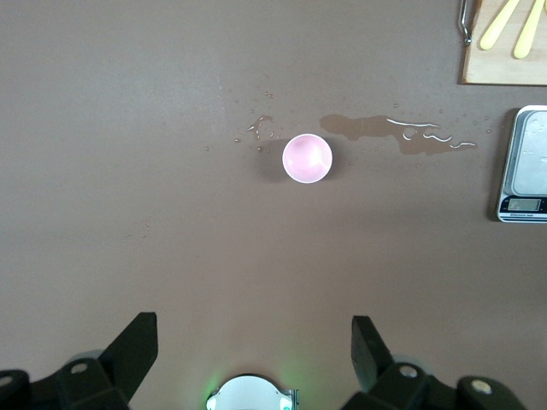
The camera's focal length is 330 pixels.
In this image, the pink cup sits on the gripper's right.
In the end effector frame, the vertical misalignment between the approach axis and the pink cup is 118 millimetres up.
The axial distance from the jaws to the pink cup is 400 millimetres.
